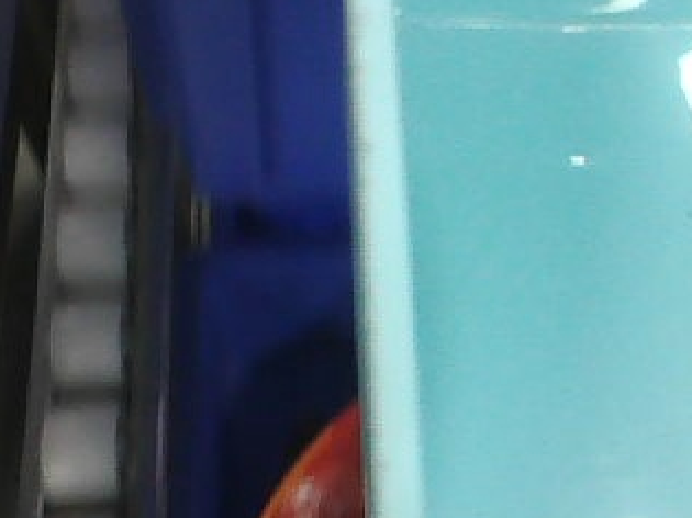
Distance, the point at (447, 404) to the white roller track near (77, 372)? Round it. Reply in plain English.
Around 19 cm.
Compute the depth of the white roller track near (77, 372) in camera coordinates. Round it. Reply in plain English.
The camera is 36 cm from the white roller track near (77, 372).
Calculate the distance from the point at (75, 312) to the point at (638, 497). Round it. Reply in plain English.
approx 23 cm
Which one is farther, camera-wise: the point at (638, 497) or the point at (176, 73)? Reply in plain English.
the point at (176, 73)
